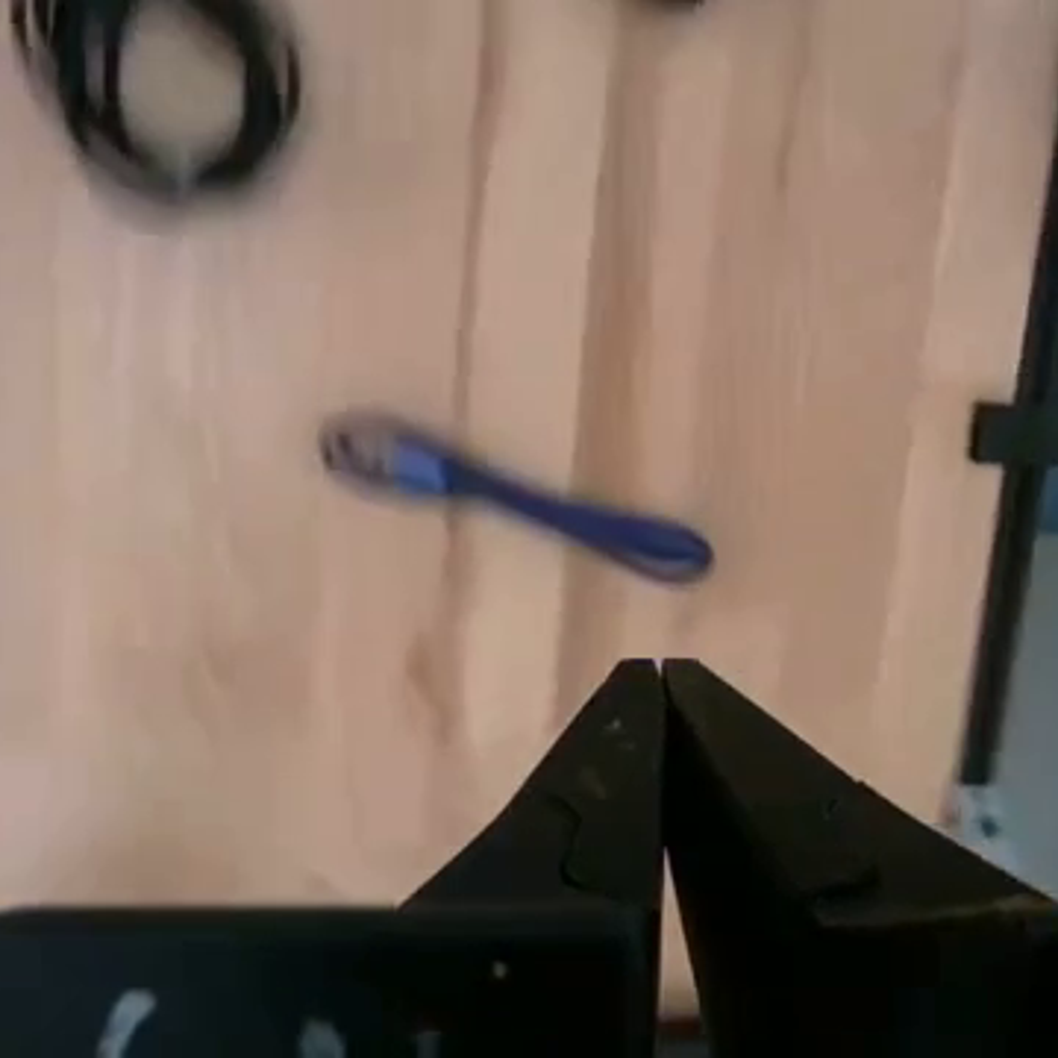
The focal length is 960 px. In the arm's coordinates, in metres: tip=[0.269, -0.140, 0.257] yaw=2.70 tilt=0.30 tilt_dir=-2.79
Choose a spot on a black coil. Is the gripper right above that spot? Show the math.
Black coil: pixel (166, 74)
Where the gripper would land: (452, 497)
Gap right in the picture: about -0.095 m
Gap up in the picture: about 0.147 m
Picture right, in the arm's axes = (cos(yaw), sin(yaw)) = (cos(2.70), sin(2.70)) = (-0.904, 0.427)
Picture up, in the arm's axes = (-sin(yaw), cos(yaw)) = (-0.427, -0.904)
Move = gap right * picture right + gap up * picture up = -0.095 * (-0.904, 0.427) + 0.147 * (-0.427, -0.904) = (0.023, -0.173) m
New position = tip + move = (0.269, -0.140) + (0.023, -0.173) = (0.292, -0.313) m
Distance to move = sqrt(0.023^2 + (-0.173)^2) = 0.175 m
Lined up (within 0.02 m)? 0.175 >= 0.02, so no
